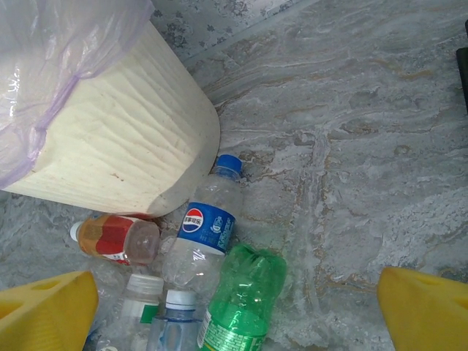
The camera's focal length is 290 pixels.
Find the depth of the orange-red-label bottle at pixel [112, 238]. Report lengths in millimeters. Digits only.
344
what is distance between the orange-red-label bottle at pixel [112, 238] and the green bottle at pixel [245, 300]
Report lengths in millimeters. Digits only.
184
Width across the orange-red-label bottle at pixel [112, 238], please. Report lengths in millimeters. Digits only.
53
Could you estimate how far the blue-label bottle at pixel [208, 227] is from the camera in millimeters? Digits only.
298
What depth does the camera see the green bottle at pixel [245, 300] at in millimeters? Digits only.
253
